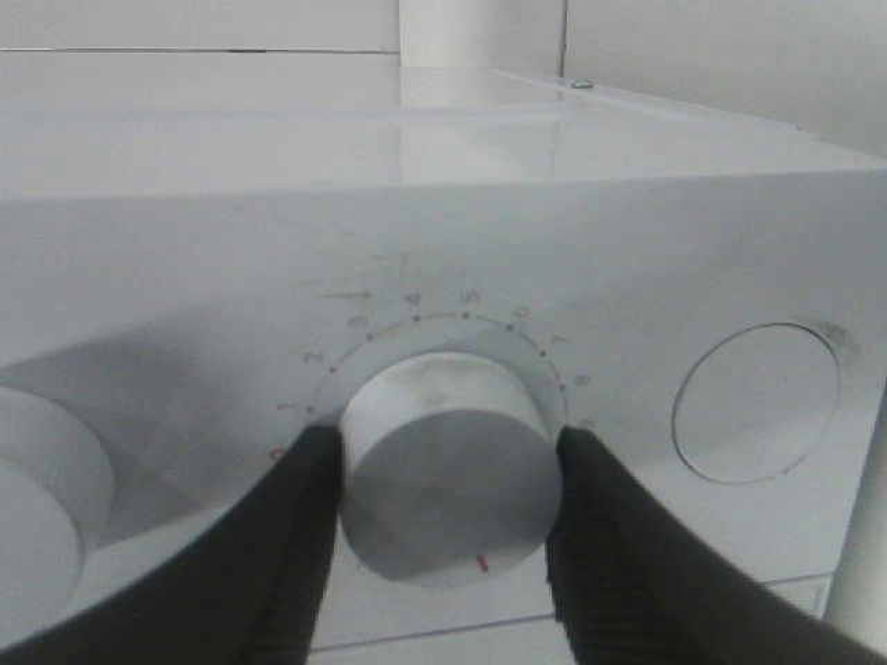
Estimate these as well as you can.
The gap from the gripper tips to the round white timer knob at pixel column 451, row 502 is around 1.3cm.
